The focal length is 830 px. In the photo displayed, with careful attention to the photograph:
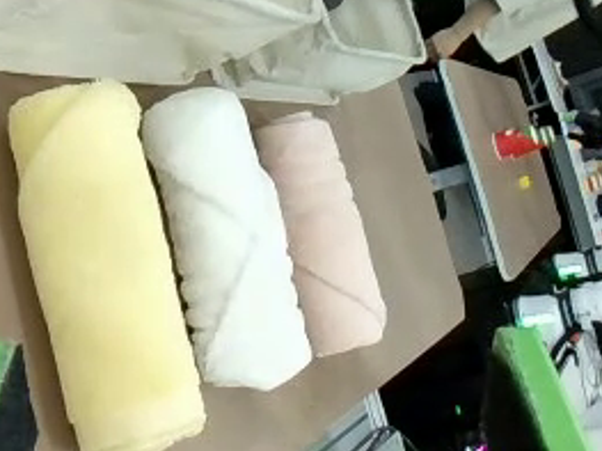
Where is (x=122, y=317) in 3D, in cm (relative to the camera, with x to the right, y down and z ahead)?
(-9.4, 5.0, 43.3)

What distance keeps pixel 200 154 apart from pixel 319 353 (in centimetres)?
23.7

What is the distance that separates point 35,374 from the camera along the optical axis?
0.444 metres

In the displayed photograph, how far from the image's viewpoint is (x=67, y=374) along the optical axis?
1.435 ft

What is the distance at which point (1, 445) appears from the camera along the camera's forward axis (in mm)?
118

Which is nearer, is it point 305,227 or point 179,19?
point 179,19

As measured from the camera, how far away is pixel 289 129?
2.365 feet

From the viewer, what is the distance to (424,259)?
1119 millimetres

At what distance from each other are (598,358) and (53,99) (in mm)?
2548

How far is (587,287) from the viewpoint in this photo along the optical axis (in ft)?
7.296

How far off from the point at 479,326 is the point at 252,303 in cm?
163.9

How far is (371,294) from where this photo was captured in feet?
2.354

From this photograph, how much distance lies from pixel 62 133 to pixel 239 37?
191 millimetres

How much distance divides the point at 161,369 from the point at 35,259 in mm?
92

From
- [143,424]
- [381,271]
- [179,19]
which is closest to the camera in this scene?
[143,424]

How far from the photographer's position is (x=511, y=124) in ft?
8.595

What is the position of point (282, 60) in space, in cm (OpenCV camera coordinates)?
(-1.5, -14.2, 70.8)

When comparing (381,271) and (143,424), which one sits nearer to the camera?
(143,424)

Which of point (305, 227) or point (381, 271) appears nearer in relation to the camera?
point (305, 227)

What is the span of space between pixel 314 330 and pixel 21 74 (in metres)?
0.338

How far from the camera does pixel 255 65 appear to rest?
2.344ft

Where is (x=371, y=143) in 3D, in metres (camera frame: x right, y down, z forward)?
(0.091, -0.103, 1.049)

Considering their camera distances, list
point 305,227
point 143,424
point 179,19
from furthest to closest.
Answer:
point 305,227, point 179,19, point 143,424
